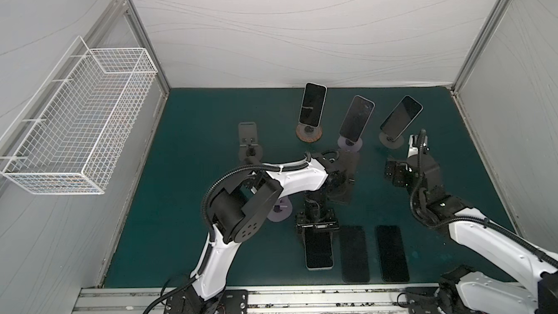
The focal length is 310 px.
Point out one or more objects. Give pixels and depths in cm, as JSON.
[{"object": "phone on wooden stand", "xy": [316, 94], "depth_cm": 102.1}, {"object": "phone on black folding stand", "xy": [393, 263], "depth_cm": 81.6}, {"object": "grey round stand", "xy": [250, 153], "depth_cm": 105.8}, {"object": "aluminium base rail", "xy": [98, 308], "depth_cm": 76.3}, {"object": "wooden round stand", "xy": [308, 135], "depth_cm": 110.1}, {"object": "white wire basket", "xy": [70, 133], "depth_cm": 70.1}]
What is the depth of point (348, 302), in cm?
76.9
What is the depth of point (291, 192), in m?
0.60
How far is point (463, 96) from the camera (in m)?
1.28
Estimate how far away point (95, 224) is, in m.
0.83
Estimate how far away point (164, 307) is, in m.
0.74
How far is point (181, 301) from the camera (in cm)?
75.4
